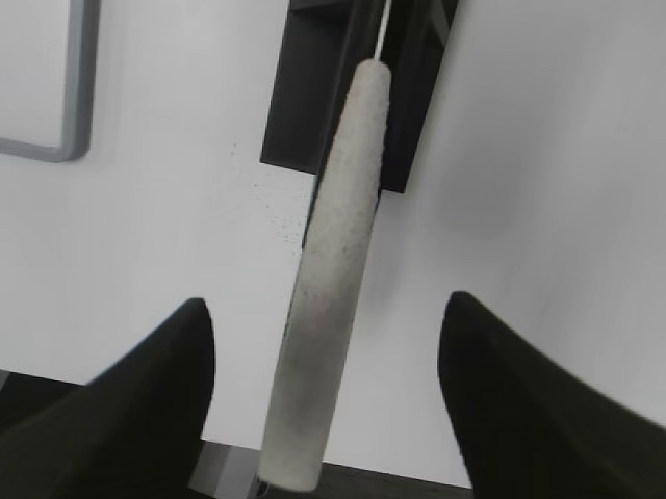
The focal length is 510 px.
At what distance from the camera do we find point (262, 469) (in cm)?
14.7

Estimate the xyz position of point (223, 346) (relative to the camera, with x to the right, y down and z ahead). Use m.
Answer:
(-0.065, 0.068, 0.297)

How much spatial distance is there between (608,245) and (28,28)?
0.310m

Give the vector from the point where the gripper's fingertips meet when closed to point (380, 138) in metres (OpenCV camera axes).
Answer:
(0.013, -0.049, 0.008)

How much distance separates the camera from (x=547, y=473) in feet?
0.229

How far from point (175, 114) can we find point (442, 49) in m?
0.133

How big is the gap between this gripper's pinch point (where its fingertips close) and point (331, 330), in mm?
13

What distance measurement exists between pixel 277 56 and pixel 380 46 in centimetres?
12.6

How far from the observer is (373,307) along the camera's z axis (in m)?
0.290

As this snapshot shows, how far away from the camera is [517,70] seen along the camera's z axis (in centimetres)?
24.9

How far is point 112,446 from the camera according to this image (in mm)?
68

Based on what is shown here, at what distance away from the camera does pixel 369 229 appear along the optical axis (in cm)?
13.5

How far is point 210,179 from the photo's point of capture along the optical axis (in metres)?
0.264

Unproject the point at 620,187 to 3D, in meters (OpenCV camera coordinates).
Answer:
(0.149, -0.022, 0.269)

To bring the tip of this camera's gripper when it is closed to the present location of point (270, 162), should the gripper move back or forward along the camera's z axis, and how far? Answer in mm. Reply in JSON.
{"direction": "forward", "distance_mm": 137}

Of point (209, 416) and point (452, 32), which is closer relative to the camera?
point (452, 32)

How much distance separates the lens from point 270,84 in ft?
0.819

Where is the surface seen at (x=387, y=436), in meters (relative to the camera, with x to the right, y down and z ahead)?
(0.033, 0.129, 0.320)

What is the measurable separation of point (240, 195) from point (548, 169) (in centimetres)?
16.0

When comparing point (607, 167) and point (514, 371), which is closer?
point (514, 371)

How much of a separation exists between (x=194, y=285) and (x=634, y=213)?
9.47 inches

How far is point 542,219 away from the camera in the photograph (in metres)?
0.274

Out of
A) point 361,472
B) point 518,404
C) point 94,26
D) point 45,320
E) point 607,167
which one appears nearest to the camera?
point 518,404

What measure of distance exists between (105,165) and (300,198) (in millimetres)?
100

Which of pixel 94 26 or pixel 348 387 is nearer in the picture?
pixel 94 26

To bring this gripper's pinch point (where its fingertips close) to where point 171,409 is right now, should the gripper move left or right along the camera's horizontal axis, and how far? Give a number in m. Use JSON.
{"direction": "left", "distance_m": 0.028}

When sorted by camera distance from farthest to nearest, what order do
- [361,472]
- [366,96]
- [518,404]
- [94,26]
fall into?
[361,472] → [94,26] → [366,96] → [518,404]
